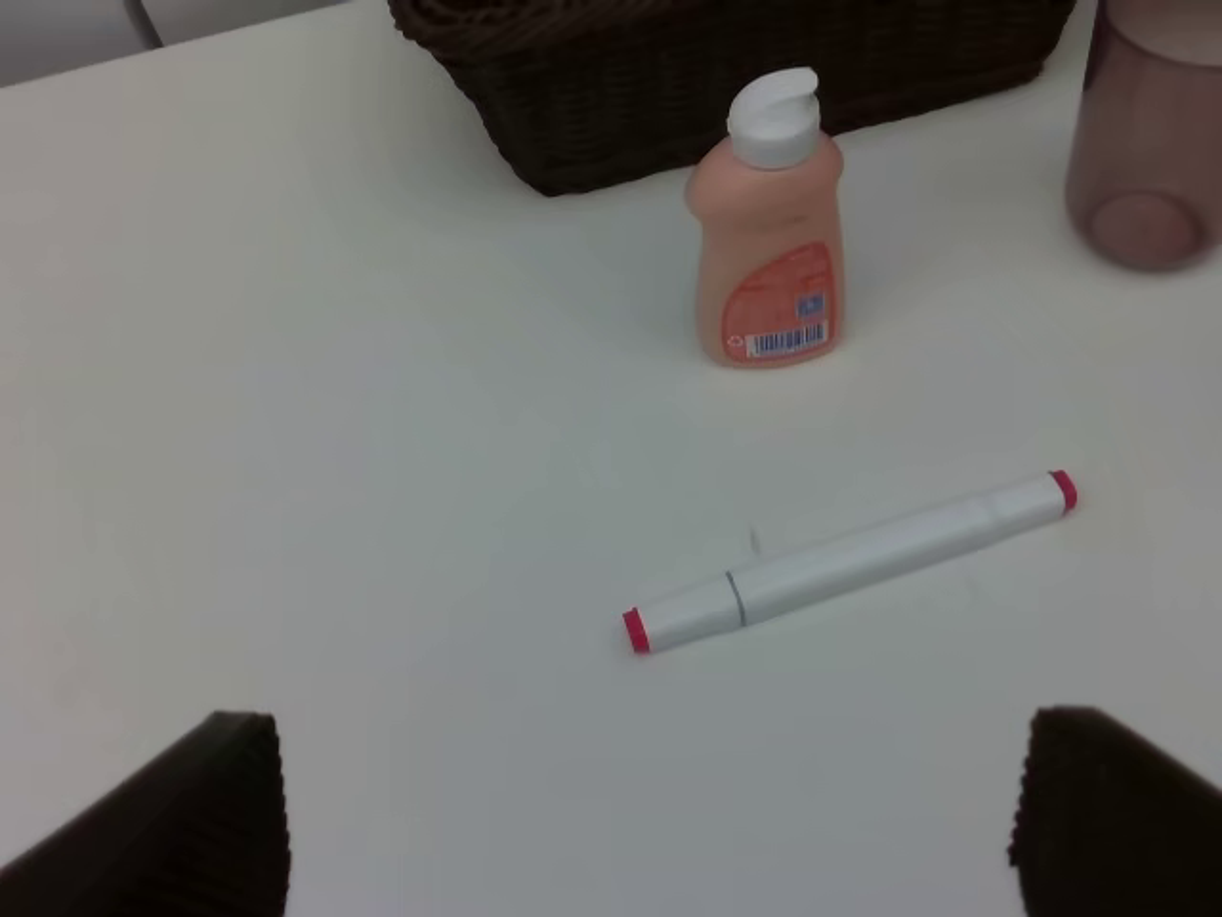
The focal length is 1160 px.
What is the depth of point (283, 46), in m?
0.591
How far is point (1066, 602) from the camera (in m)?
0.378
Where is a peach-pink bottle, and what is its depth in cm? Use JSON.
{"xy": [768, 237], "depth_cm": 39.2}
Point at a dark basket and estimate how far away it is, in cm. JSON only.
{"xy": [669, 79], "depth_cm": 46.4}
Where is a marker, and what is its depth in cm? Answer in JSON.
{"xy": [850, 558], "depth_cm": 38.3}
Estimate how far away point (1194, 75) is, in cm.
36.9
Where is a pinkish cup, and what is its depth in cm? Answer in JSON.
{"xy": [1146, 134], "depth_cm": 40.0}
